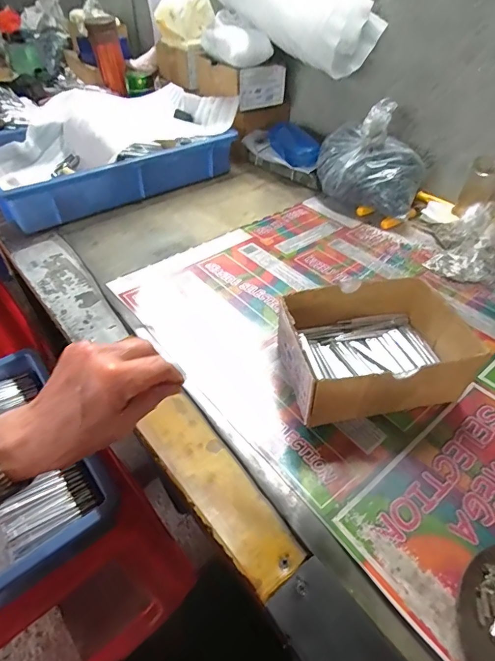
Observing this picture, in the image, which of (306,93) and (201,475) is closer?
(201,475)

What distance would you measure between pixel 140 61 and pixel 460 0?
27.57 inches

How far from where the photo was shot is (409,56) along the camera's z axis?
586mm

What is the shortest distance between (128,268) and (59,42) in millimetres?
1094

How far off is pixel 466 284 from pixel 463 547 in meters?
0.35

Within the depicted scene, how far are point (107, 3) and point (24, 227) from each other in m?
0.82

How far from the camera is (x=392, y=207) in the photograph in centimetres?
60.1

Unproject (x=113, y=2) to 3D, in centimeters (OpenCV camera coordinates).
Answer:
(-34.9, -85.3, 100.4)

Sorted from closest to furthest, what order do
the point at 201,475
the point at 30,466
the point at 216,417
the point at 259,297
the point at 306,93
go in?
the point at 30,466, the point at 201,475, the point at 216,417, the point at 259,297, the point at 306,93

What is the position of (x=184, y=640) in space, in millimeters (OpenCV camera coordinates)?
(-75, 372, 464)

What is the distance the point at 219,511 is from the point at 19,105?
90.6cm

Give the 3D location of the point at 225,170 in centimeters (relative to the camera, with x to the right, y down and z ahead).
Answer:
(-4.3, -31.7, 76.7)

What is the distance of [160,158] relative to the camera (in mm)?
658

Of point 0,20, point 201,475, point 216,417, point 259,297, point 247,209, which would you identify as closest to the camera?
point 201,475

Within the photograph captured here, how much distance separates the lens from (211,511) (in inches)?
11.97

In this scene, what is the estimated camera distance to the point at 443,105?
607 mm

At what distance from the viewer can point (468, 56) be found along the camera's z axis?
55.0cm

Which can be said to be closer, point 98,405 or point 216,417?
point 98,405

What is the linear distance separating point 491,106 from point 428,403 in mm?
481

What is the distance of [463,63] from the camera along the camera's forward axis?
22.00 inches

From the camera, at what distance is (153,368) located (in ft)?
0.89

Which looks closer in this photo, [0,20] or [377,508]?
[377,508]

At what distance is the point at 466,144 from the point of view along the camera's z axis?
0.62 meters
